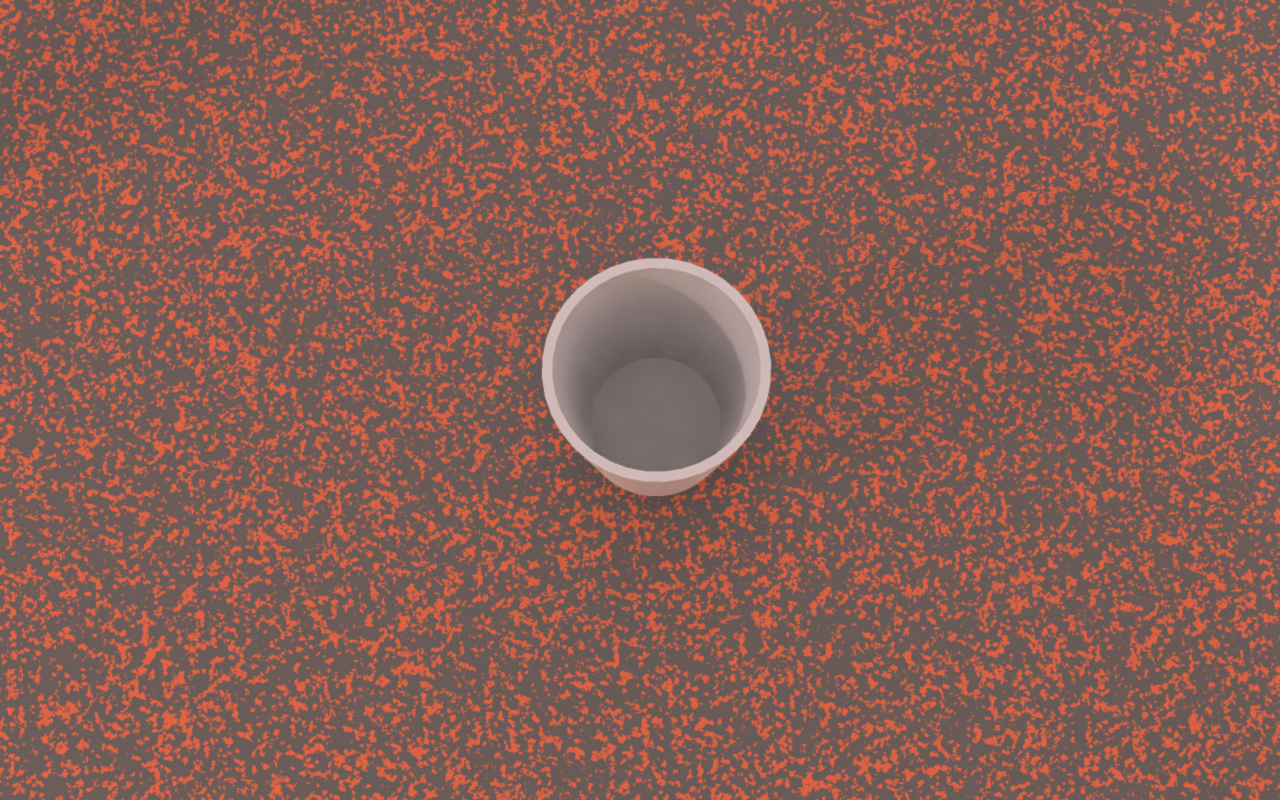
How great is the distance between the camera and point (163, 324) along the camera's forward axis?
1.008m

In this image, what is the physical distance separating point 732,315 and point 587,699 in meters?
0.135

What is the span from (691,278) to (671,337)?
54mm

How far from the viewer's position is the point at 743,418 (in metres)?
0.936

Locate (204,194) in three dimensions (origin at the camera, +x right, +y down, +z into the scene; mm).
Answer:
(-141, -66, 1017)

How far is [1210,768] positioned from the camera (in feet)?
3.208

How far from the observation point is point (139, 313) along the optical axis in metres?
1.009

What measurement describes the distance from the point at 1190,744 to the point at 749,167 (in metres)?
0.231

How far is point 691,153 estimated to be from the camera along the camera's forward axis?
3.343ft

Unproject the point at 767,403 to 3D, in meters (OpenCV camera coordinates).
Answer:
(0.041, 0.001, 1.002)

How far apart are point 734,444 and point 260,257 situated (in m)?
0.187

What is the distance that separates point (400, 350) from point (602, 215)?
78 millimetres

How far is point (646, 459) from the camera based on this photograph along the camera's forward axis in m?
0.994

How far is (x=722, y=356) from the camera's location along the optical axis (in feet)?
3.177

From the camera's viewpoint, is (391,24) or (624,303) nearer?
(624,303)

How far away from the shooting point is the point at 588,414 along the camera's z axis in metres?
0.991

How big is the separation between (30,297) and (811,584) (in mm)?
267

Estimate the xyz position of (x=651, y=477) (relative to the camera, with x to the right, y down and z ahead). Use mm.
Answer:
(3, 23, 915)

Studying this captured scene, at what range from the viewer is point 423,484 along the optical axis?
3.271 feet
